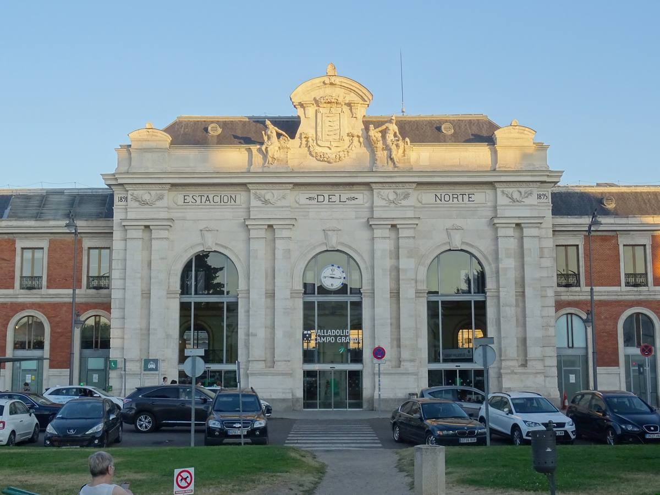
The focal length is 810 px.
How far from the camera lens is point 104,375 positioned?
4253cm

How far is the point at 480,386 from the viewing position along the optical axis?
3850cm

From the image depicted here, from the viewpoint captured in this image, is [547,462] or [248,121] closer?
[547,462]

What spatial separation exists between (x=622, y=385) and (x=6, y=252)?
3319cm

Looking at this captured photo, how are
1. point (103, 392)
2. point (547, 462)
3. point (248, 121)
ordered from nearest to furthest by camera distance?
point (547, 462) < point (103, 392) < point (248, 121)

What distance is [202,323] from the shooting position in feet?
128

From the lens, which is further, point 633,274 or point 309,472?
point 633,274

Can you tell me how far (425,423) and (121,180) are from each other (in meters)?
22.3

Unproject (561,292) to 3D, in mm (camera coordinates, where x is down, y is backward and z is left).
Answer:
(2389, -43406, -12357)

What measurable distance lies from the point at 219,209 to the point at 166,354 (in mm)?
7376

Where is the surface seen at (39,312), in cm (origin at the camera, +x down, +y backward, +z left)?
(340, -4288, 1527)

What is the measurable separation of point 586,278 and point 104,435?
29.0m

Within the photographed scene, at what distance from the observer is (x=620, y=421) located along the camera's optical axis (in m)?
23.8

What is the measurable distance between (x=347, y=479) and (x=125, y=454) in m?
5.63

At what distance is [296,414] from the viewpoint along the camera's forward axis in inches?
1431

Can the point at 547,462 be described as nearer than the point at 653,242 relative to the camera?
Yes

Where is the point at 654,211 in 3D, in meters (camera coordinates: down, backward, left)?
(-2.07, -46.75, -18.61)

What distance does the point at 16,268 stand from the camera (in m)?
43.2

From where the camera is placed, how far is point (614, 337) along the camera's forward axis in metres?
43.0

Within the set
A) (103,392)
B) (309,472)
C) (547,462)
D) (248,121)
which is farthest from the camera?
(248,121)

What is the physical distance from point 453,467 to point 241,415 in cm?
754

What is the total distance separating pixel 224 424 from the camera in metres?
23.0

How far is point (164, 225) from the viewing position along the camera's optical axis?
39.1m
